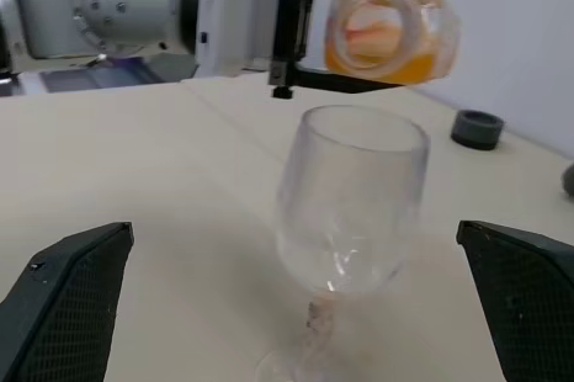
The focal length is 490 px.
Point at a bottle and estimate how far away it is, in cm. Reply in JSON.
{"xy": [389, 35], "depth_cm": 22.5}
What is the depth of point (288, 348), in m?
0.298
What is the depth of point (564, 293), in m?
0.071
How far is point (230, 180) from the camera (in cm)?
47.2
